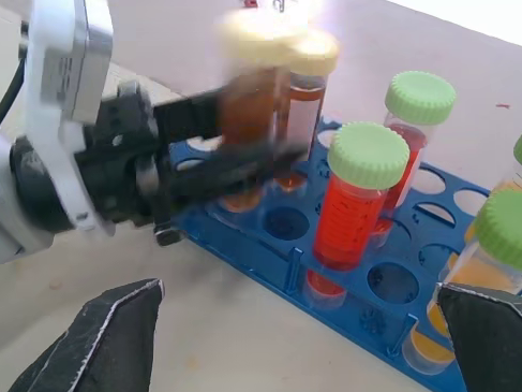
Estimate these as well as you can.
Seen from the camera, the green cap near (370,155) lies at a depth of 18cm.
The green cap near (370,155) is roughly 3cm across.
